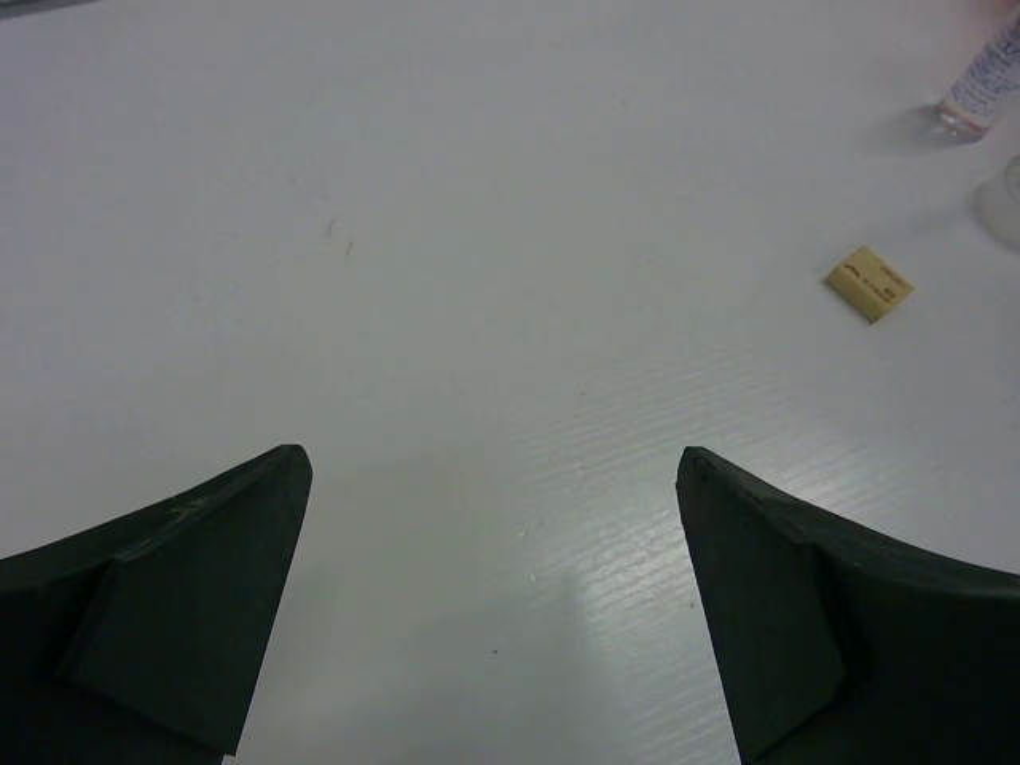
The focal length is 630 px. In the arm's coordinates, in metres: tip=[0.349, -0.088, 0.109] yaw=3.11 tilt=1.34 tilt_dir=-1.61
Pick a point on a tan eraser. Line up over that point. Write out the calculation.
Tan eraser: pixel (863, 279)
Where the gripper would land: (497, 553)
Gap right in the picture ≈ 0.172 m
Gap up in the picture ≈ 0.125 m
Picture right, in the arm's axes = (cos(yaw), sin(yaw)) = (cos(3.11), sin(3.11)) = (-1.000, 0.032)
Picture up, in the arm's axes = (-sin(yaw), cos(yaw)) = (-0.032, -1.000)
Move = gap right · picture right + gap up · picture up = 0.172 · (-1.000, 0.032) + 0.125 · (-0.032, -1.000) = (-0.176, -0.119) m
Goal = tip + move = (0.349, -0.088) + (-0.176, -0.119) = (0.173, -0.207) m
Distance to move = √((-0.176)² + (-0.119)²) = 0.212 m
Lined up before moving (within 0.02 m)? 0.212 ≥ 0.02, so no
